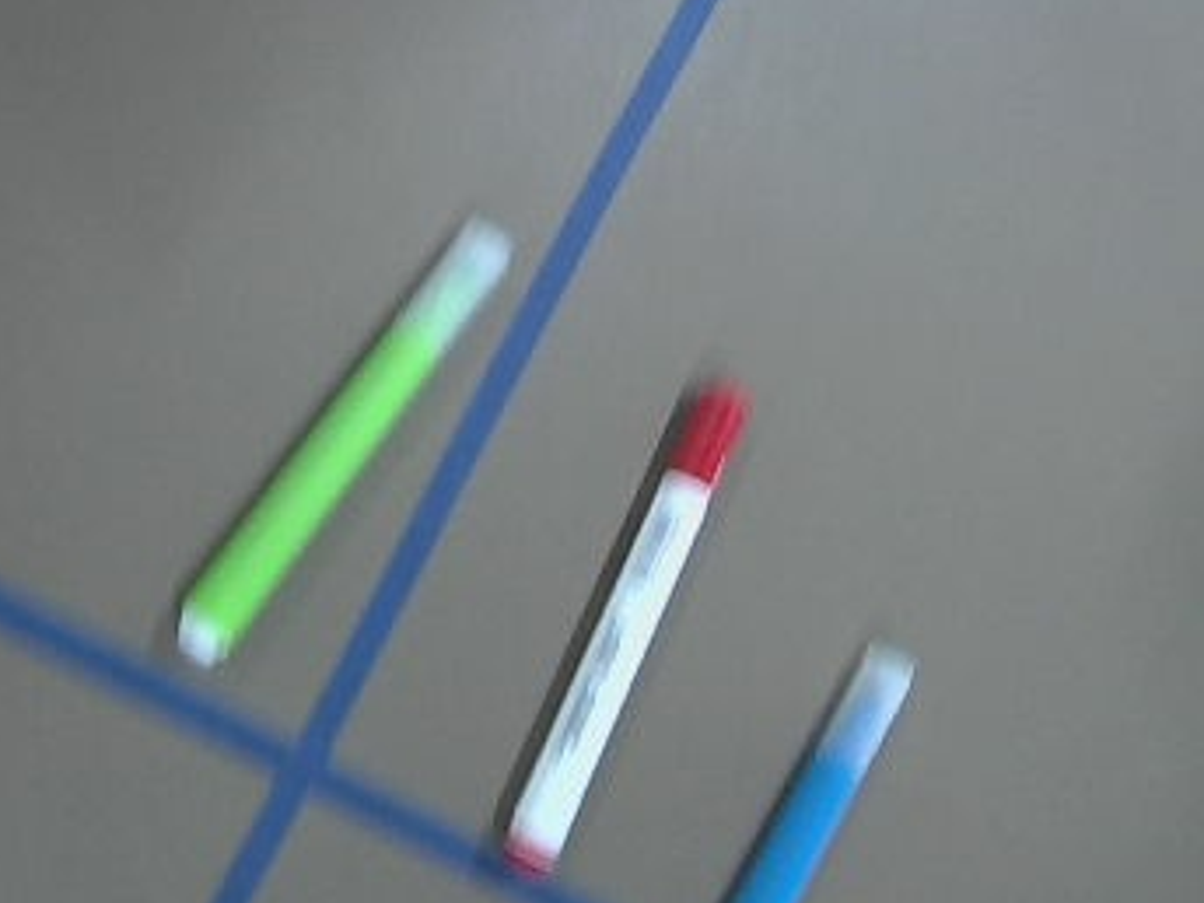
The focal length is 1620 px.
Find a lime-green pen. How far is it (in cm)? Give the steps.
Position in the image: (239, 582)
Edge pixels: (187, 652), (496, 228)
Size in pixels = sqrt((496 - 187)^2 + (652 - 228)^2) = 525 px
True size: about 15.3 cm
Distance = focal length * true size / size in pixels = 1620 * 15.3 / 525 = 47.2 cm
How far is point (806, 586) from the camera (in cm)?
51.0
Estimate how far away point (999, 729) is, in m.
0.529
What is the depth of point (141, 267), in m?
0.444
